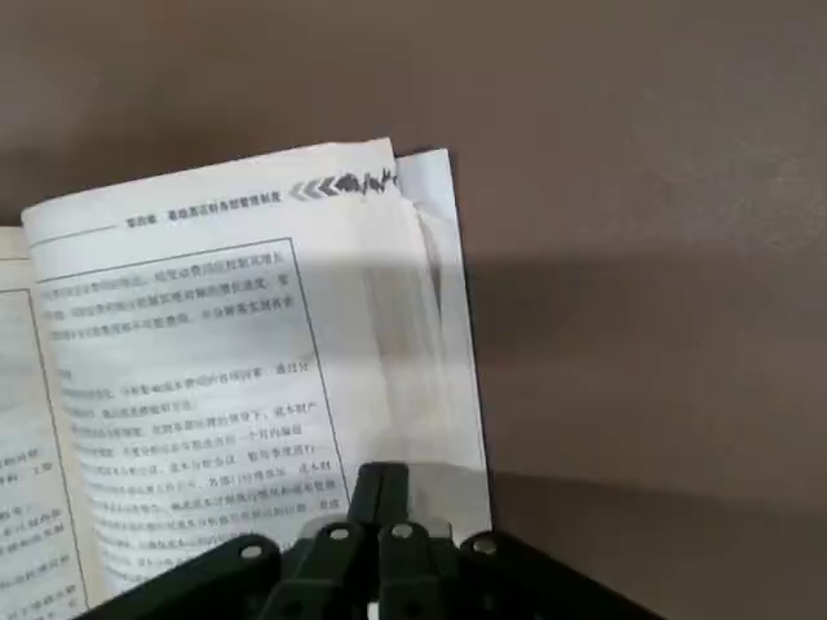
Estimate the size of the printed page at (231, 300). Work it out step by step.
Real size ≈ 11.8 cm
Opposite edges: (203, 170), (283, 541)
Apparent size = √((283 - 203)² + (541 - 170)²) = 380 px
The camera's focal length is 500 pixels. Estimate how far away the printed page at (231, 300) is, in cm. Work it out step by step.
Depth = focal length · real size / apparent size = 500 · 11.8 / 380 = 15.5 cm
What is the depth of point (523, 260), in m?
0.141
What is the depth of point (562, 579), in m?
0.090
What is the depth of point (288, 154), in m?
0.146
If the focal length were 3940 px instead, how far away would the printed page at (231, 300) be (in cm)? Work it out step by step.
Depth = focal length · real size / apparent size = 3940 · 11.8 / 380 = 122.3 cm
